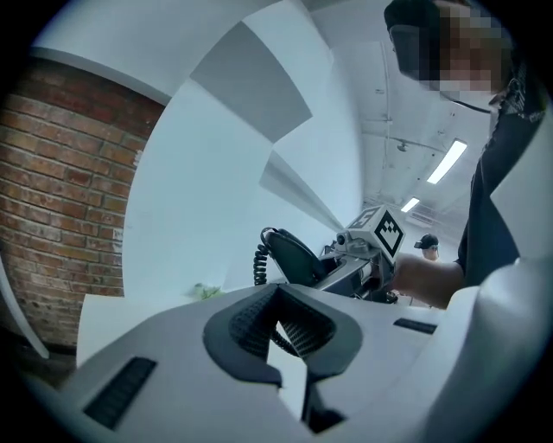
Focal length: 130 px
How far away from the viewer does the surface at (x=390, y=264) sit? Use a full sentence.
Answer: The depth of the surface at (x=390, y=264) is 15.1 centimetres.
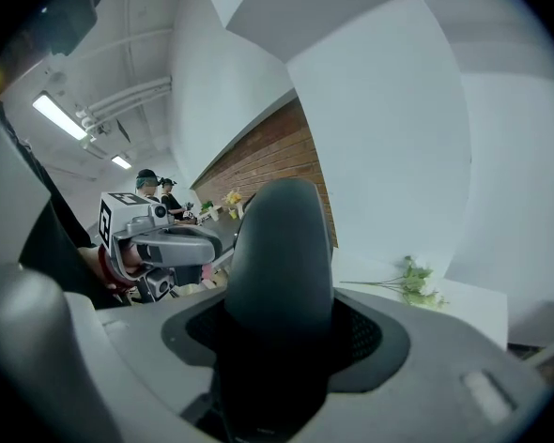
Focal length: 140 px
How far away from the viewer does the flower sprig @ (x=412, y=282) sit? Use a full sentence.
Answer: The depth of the flower sprig @ (x=412, y=282) is 28.5 centimetres.
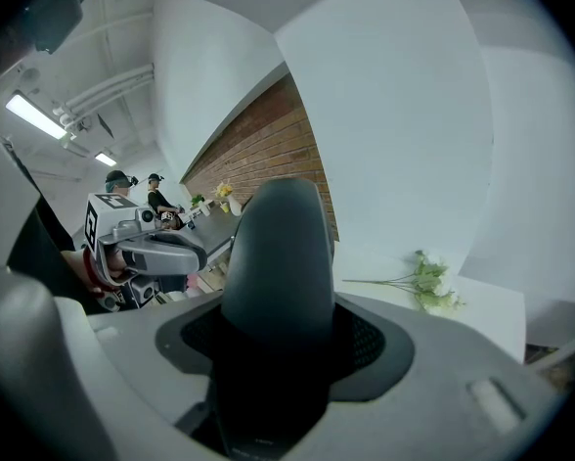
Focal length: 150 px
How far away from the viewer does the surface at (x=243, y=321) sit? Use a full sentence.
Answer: The depth of the surface at (x=243, y=321) is 7.2 centimetres.
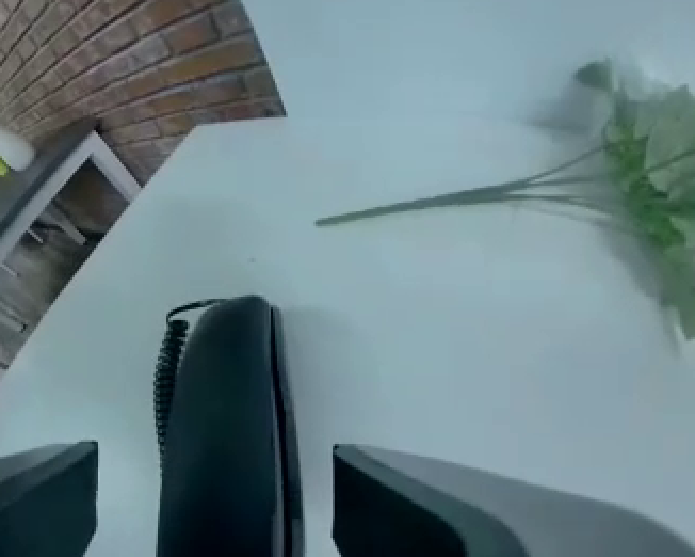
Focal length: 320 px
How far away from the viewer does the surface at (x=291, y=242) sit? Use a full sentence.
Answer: The depth of the surface at (x=291, y=242) is 25.8 centimetres.
